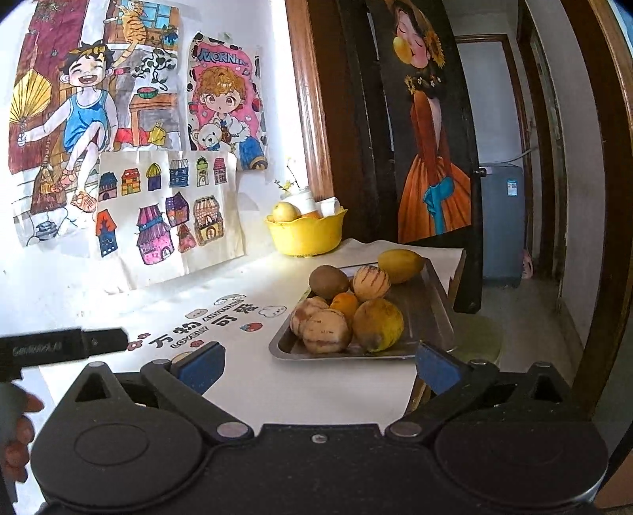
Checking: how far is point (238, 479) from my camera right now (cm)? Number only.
4.2

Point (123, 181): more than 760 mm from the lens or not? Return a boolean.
false

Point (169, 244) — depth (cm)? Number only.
53.4

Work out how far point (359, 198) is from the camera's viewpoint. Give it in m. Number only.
0.936

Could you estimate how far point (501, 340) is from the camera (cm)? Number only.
69.5

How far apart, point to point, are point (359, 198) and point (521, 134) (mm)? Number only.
1919

